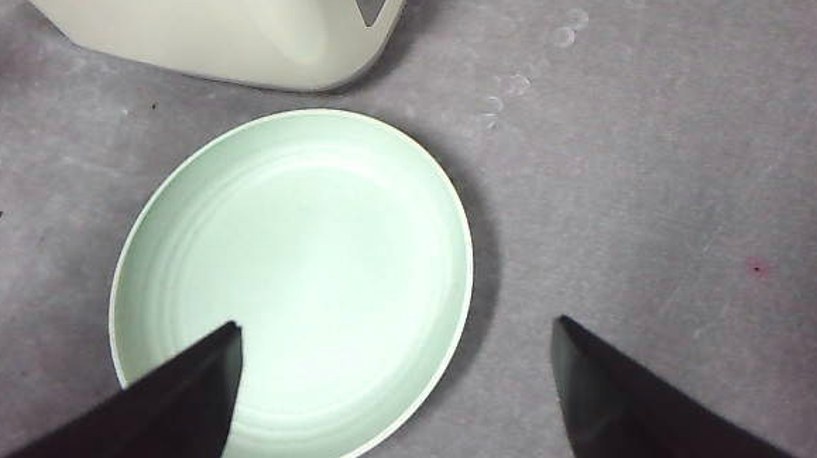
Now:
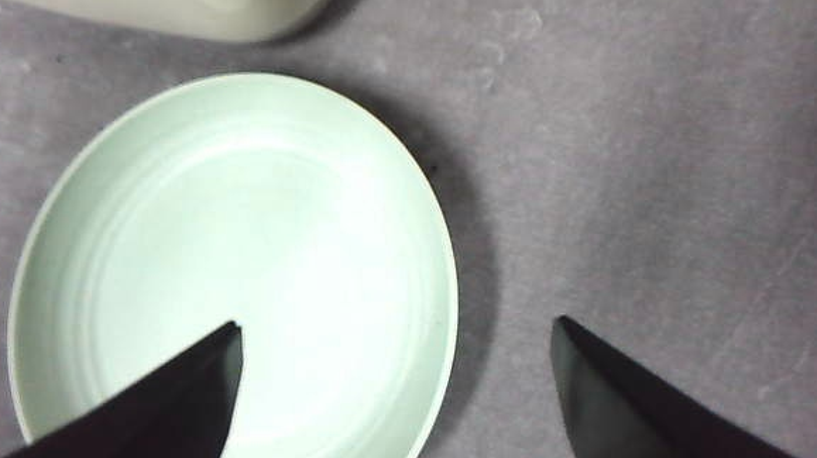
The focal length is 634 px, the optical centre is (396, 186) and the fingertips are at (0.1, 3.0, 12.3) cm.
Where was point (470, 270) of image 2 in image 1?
[479, 253]
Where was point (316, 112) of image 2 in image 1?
[367, 139]
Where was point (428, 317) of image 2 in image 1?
[448, 284]
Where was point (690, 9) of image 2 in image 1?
[634, 75]
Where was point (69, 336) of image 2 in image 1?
[155, 308]
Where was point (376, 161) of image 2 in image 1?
[411, 173]
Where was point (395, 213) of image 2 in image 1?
[424, 211]
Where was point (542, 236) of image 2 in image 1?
[533, 228]
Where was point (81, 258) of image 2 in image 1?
[168, 250]
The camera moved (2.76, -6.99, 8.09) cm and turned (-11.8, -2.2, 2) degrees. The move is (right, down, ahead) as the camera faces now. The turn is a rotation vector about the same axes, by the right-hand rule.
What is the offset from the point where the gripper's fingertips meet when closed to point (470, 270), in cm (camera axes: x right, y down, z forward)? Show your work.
Match in image 1: (479, 253)
Lens distortion: small
Without the rotation = (479, 253) rotated by (11.8, 2.2, -2) degrees = (504, 119)
Disparity in y = 119 − 270 = -151 px
Pixels from centre = 119 − 186 = -67 px
Depth = (focal length × move down − pixels from centre × move ahead) ÷ disparity = (634 × (-6.99) − (-67) × 8.09) ÷ (-151) = (-4431.66 − (-542.03)) ÷ (-151) = -3889.63 ÷ (-151) = 25.8 cm
Right of the camera = (x − centre x) × depth ÷ focal length = (470 − 396) × 25.8 ÷ 634 = 3.0 cm
Down from the camera = (y − centre y) × depth ÷ focal length = (270 − 186) × 25.8 ÷ 634 = 3.4 cm
From the fingertips = (right, down, depth) − fingertips = (3.0, 3.4, 25.8) − (0.1, 3.0, 12.3) = (2.9, 0.4, 13.5) cm
Is that point where the fingertips would close? no
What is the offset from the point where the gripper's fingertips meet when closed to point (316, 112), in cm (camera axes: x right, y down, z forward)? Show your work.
Match in image 1: (367, 139)
Lens distortion: small
Without the rotation = (367, 139) rotated by (11.8, 2.2, -2) degrees = (387, 5)
Disparity in y = 5 − 112 = -107 px
Pixels from centre = 5 − 186 = -181 px
Depth = (focal length × move down − pixels from centre × move ahead) ÷ disparity = (634 × (-6.99) − (-181) × 8.09) ÷ (-107) = (-4431.66 − (-1464.29)) ÷ (-107) = -2967.37 ÷ (-107) = 27.7 cm
Right of the camera = (x − centre x) × depth ÷ focal length = (316 − 396) × 27.7 ÷ 634 = -3.5 cm
Down from the camera = (y − centre y) × depth ÷ focal length = (112 − 186) × 27.7 ÷ 634 = -3.2 cm
From the fingertips = (right, down, depth) − fingertips = (-3.5, -3.2, 27.7) − (0.1, 3.0, 12.3) = (-3.6, -6.2, 15.4) cm
Is that point where the fingertips would close? no
